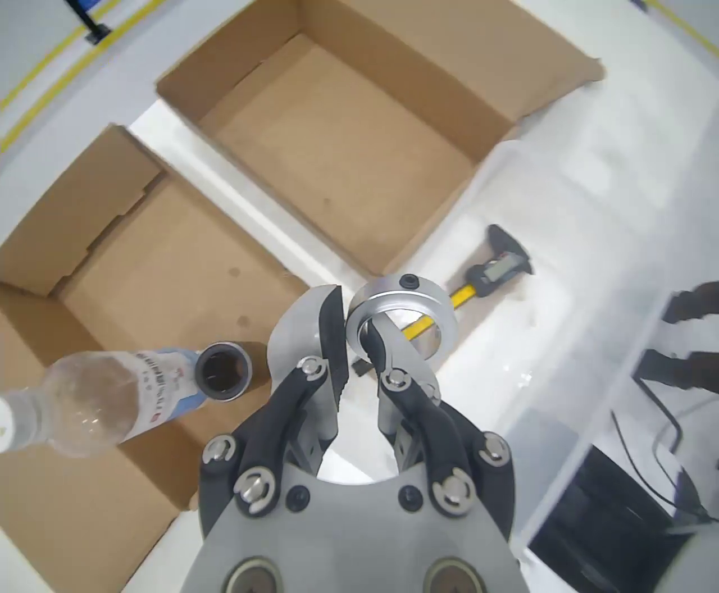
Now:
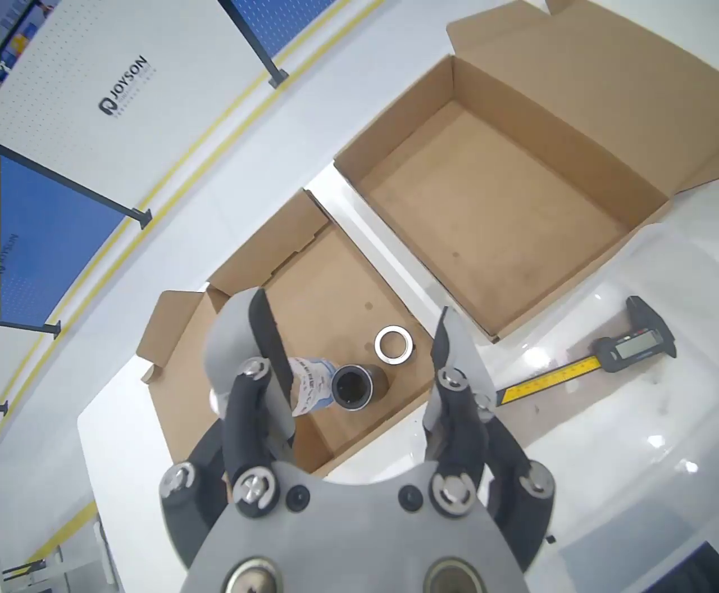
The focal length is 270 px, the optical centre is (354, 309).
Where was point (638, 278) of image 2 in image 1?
[496, 204]
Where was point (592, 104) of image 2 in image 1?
[438, 36]
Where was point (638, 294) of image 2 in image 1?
[496, 222]
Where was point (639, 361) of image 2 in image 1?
[505, 282]
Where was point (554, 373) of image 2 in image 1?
hidden
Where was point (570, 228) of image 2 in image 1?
[431, 166]
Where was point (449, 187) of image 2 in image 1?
[309, 127]
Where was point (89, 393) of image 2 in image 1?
out of view
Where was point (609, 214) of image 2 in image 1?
[462, 151]
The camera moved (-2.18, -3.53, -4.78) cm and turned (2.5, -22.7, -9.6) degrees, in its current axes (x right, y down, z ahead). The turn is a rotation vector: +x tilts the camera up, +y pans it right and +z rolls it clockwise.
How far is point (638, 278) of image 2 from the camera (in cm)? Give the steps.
Same point in image 1: (496, 204)
Lens distortion: too large to triangulate
Estimated depth ≈ 27.4 cm
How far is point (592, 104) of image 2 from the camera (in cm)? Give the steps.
Same point in image 1: (438, 36)
Lens distortion: too large to triangulate
Estimated depth ≈ 27.1 cm
